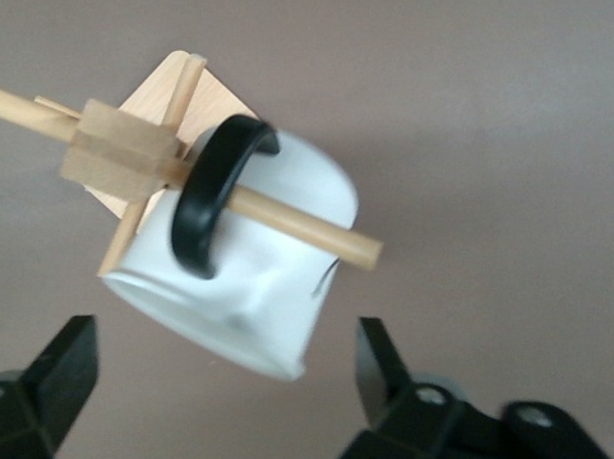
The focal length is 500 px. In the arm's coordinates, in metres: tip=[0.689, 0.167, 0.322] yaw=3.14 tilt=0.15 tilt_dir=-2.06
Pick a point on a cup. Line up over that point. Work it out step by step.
Cup: pixel (254, 283)
Where the gripper would land: (226, 326)
Offset right in the picture ~ 0.011 m
Offset up in the picture ~ 0.016 m
Picture right, in the arm's axes = (cos(yaw), sin(yaw)) = (cos(3.14), sin(3.14)) = (-1.000, 0.002)
Picture up, in the arm's axes = (-sin(yaw), cos(yaw)) = (-0.002, -1.000)
Move = offset right * picture right + offset up * picture up = 0.011 * (-1.000, 0.002) + 0.016 * (-0.002, -1.000) = (-0.011, -0.016) m
New position = tip + move = (0.689, 0.167) + (-0.011, -0.016) = (0.678, 0.151) m
Distance to move = sqrt((-0.011)**2 + (-0.016)**2) = 0.019 m
Already lined up (within 0.02 m)? 0.019 < 0.02, so yes
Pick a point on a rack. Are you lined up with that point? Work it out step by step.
Rack: pixel (120, 158)
Where the gripper would land: (226, 326)
Offset right in the picture ~ -0.031 m
Offset up in the picture ~ 0.063 m
Picture right, in the arm's axes = (cos(yaw), sin(yaw)) = (cos(3.14), sin(3.14)) = (-1.000, 0.002)
Picture up, in the arm's axes = (-sin(yaw), cos(yaw)) = (-0.002, -1.000)
Move = offset right * picture right + offset up * picture up = -0.031 * (-1.000, 0.002) + 0.063 * (-0.002, -1.000) = (0.031, -0.063) m
New position = tip + move = (0.689, 0.167) + (0.031, -0.063) = (0.720, 0.104) m
Distance to move = sqrt(0.031**2 + (-0.063)**2) = 0.070 m
Lined up (within 0.02 m)? 0.070 >= 0.02, so no
